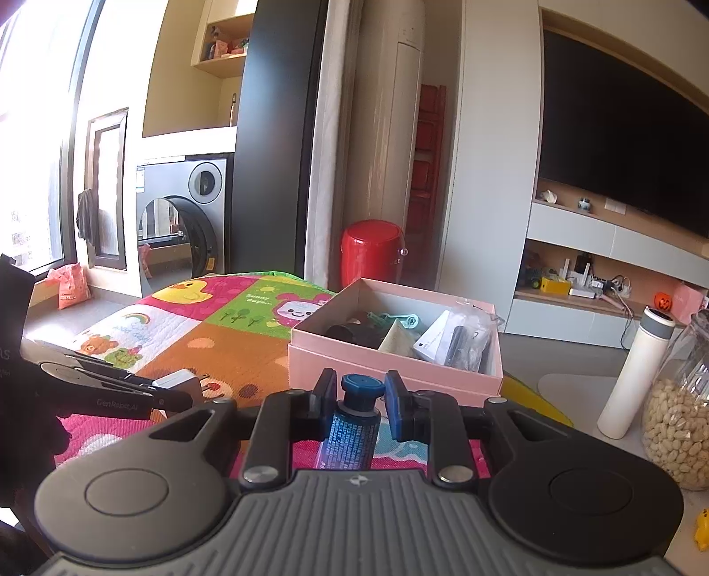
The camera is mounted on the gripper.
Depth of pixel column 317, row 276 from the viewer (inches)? 53.5 inches, roughly.
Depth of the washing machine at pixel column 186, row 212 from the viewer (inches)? 49.9 inches, roughly.
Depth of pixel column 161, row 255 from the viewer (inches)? 56.0 inches, roughly.
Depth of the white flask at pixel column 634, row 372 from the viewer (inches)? 15.1 inches, roughly.
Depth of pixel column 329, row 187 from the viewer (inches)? 48.5 inches, roughly.
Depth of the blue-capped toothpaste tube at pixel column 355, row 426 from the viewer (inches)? 4.8 inches, roughly.
